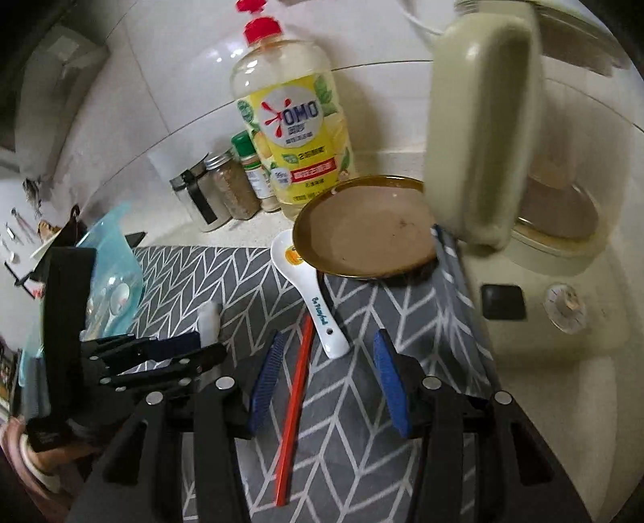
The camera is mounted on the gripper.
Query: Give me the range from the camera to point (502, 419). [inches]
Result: roughly 2.0in
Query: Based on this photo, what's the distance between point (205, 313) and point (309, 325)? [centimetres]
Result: roughly 10.6cm
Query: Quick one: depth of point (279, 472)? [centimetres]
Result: roughly 11.7cm
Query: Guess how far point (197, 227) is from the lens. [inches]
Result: roughly 14.1in
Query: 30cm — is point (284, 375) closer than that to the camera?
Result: yes
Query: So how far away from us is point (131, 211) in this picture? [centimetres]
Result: roughly 51.3cm
